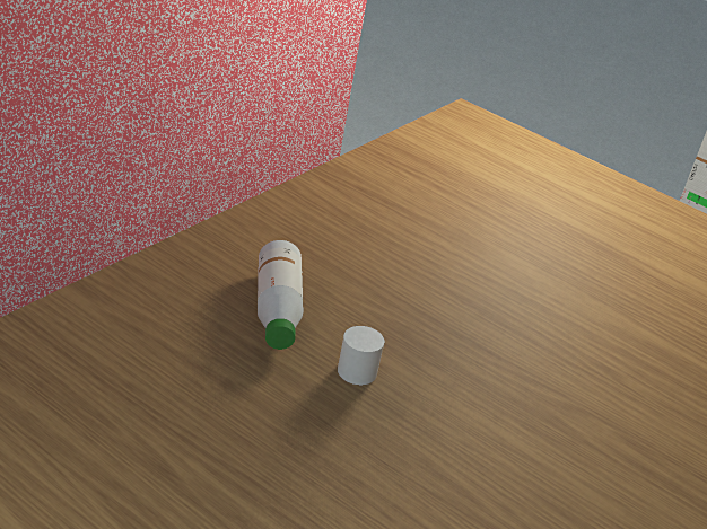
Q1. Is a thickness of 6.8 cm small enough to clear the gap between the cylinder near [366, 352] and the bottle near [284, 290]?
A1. No.

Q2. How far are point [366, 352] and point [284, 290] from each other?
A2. ~11.7 cm.

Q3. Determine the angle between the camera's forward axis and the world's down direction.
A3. ~56 deg.

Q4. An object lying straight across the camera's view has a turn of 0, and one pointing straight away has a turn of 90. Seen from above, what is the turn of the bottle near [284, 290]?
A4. ~87 deg.

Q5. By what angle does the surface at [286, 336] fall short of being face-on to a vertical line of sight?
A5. ~89 deg.

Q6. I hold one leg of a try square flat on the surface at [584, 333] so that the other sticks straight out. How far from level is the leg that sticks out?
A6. ~90 deg.

